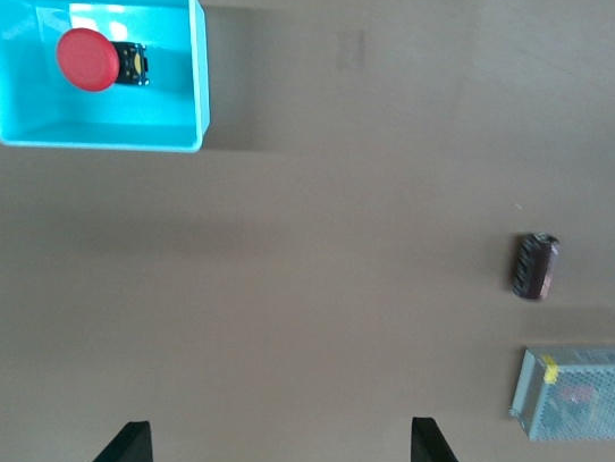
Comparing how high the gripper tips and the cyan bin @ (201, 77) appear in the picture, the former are lower.
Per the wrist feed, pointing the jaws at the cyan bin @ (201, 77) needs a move up.
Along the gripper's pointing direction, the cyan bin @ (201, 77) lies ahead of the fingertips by 16.8 cm.
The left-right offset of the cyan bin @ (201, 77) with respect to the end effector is 7.0 cm to the left.
